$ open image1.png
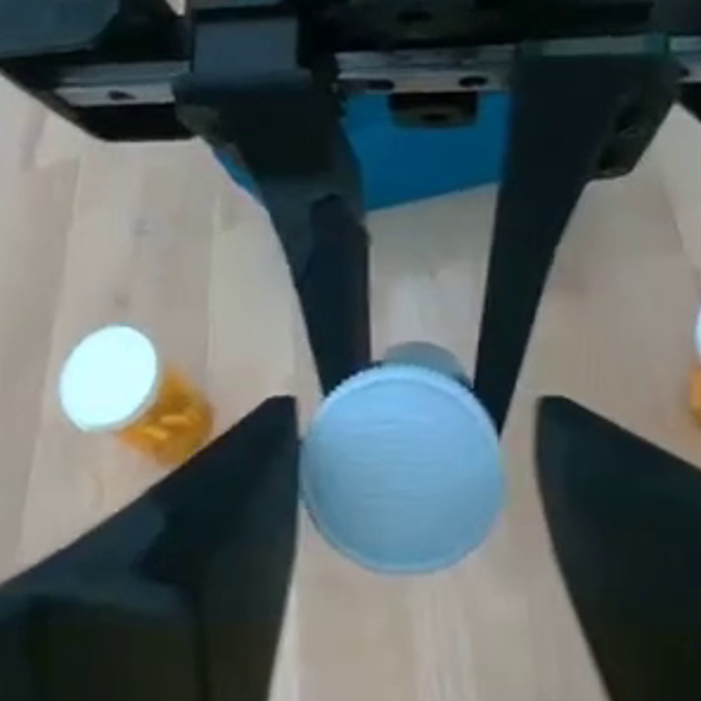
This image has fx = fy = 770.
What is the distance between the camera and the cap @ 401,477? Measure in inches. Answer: Roughly 4.1 inches.
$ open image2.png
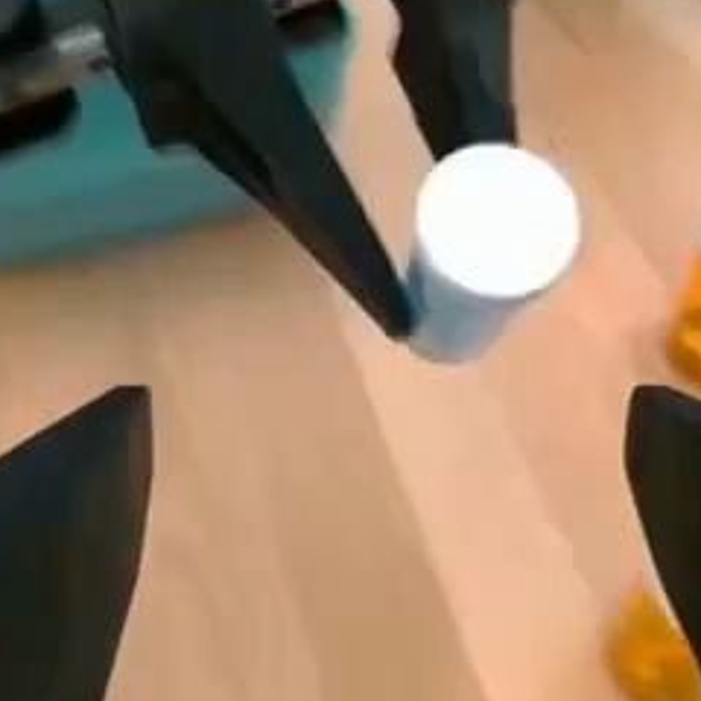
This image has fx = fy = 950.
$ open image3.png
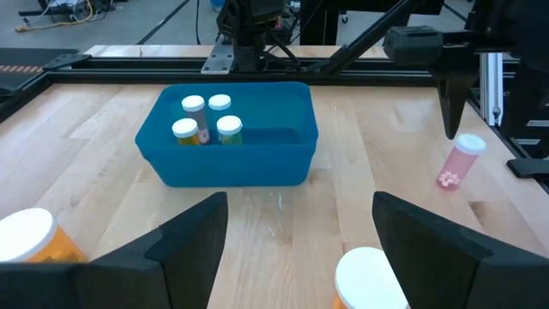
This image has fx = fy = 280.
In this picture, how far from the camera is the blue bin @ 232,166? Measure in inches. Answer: Roughly 11.4 inches.
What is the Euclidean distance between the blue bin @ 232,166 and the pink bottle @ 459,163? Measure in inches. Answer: Roughly 9.3 inches.
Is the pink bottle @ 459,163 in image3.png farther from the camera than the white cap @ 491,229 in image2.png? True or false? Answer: True.
